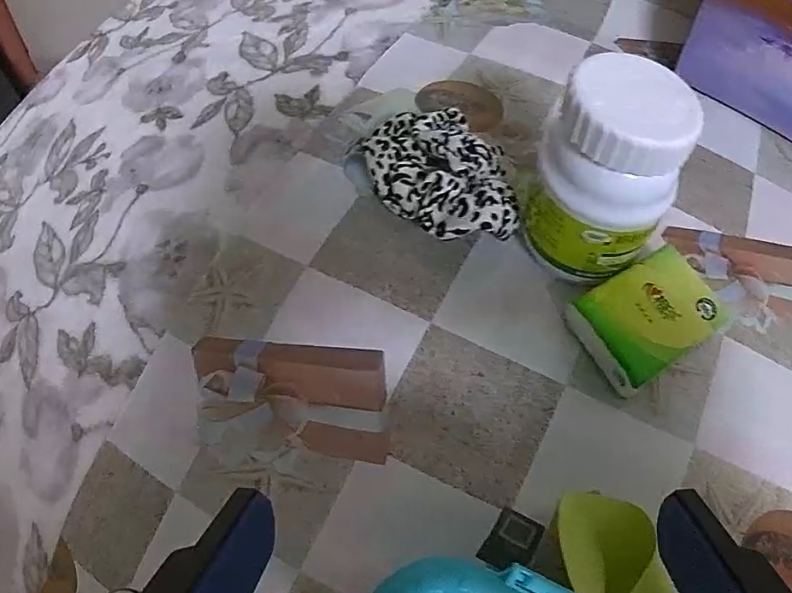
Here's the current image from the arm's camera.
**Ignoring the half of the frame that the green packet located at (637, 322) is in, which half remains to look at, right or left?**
left

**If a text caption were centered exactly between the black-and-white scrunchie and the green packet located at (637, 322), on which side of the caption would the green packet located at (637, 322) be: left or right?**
right

